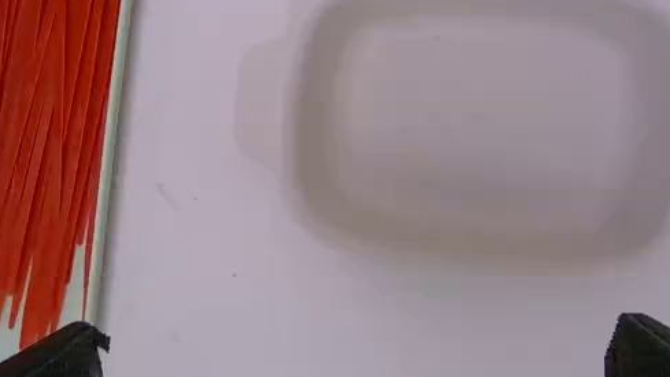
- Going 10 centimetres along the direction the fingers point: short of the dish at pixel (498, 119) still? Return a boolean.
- True
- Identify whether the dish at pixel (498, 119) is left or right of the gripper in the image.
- Right
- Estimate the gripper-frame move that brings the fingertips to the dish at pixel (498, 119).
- Right: 7.4 centimetres, then down: 3.6 centimetres, then forward: 19.3 centimetres
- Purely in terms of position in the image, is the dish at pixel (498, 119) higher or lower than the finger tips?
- Higher
